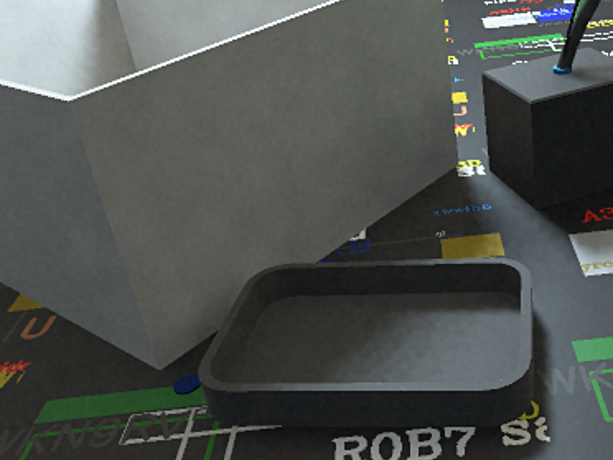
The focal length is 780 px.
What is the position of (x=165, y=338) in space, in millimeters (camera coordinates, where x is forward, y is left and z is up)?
(624, 105, -82)

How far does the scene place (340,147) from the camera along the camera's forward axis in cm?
70.9

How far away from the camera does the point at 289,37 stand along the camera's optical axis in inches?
25.07

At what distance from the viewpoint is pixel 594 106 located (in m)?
0.69

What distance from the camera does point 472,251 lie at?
2.258 ft

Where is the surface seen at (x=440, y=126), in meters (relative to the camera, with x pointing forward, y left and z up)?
(0.810, -0.142, 0.110)

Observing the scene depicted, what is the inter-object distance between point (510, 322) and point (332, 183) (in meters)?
0.22

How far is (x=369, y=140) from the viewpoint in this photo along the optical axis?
73.6 centimetres

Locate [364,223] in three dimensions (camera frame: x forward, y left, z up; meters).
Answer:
(0.759, -0.058, 0.007)

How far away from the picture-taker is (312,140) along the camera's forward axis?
68.3cm

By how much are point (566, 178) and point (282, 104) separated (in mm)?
281

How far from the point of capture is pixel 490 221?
0.73 meters

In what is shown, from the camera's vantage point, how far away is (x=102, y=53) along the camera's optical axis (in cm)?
118.9

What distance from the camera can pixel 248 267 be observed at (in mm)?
666
